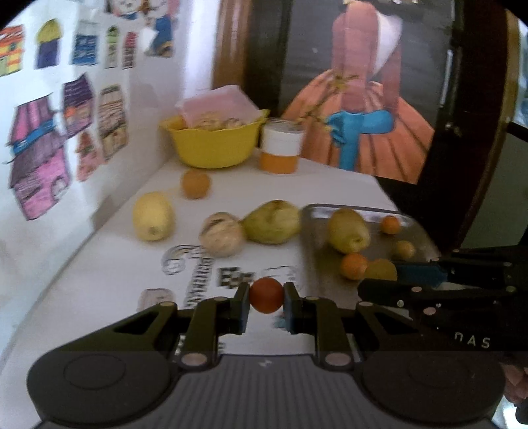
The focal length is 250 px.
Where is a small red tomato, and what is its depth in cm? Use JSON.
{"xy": [266, 292], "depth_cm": 14.5}
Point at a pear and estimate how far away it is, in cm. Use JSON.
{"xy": [276, 221], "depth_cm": 27.1}
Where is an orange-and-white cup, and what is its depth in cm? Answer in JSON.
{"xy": [281, 143], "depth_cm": 43.9}
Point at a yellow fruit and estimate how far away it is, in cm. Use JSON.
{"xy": [152, 215], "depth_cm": 25.0}
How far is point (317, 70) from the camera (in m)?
0.65
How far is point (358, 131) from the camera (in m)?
0.75
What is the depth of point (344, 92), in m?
0.68
